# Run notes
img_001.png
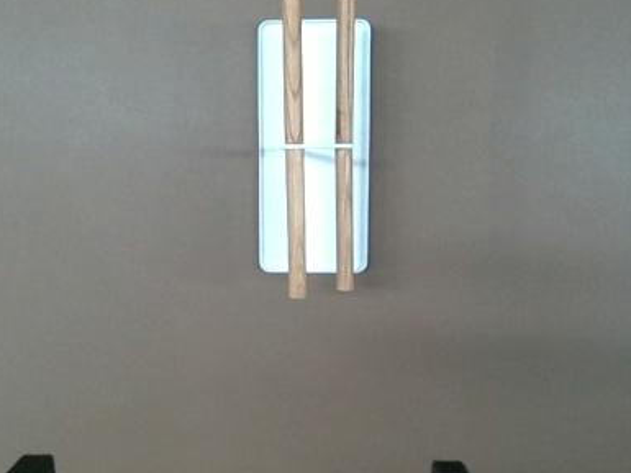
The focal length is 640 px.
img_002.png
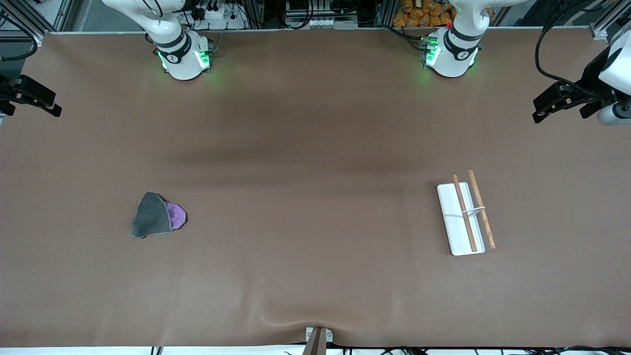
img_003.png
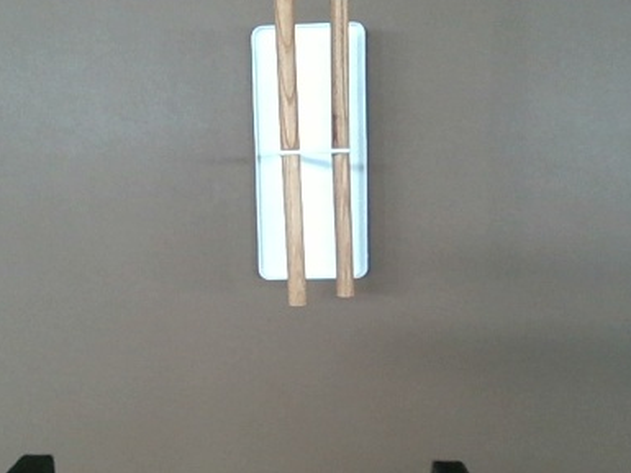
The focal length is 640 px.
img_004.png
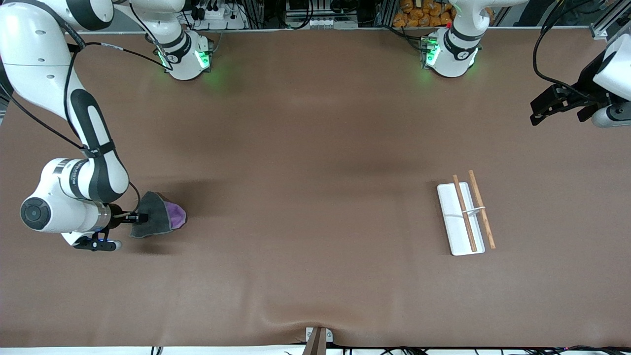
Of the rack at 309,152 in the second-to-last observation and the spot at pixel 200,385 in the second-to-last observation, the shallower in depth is the rack at 309,152 in the second-to-last observation.
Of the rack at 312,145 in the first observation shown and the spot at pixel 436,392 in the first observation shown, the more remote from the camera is the spot at pixel 436,392 in the first observation shown.
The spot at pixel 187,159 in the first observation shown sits 62 cm from the camera.
